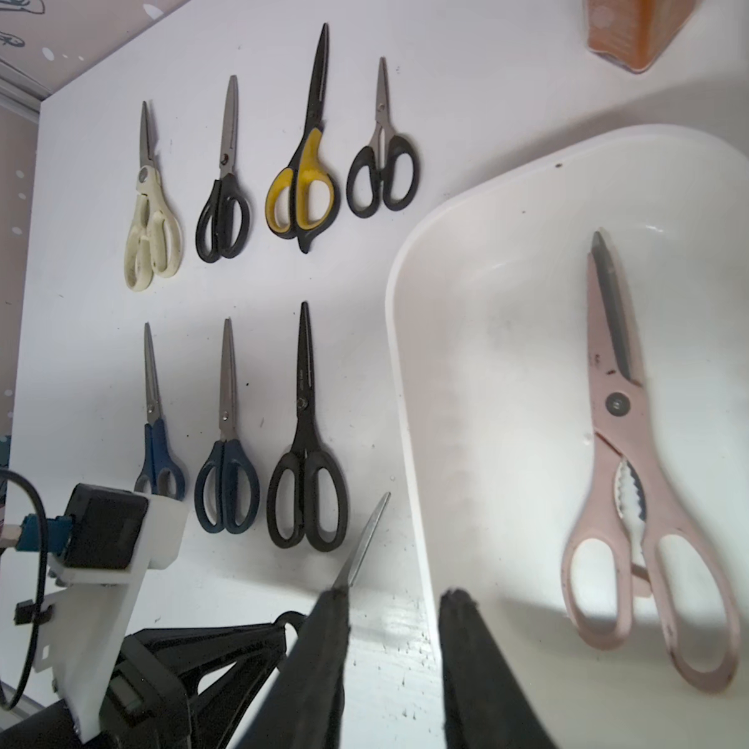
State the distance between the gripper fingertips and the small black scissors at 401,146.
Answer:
28.4 centimeters
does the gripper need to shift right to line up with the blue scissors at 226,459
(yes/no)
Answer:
no
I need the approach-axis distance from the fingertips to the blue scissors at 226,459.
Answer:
20.9 centimeters
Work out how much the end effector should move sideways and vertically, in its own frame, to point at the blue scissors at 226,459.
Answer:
left by 12.8 centimeters, then down by 12.1 centimeters
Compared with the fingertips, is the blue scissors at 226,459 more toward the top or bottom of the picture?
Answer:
top
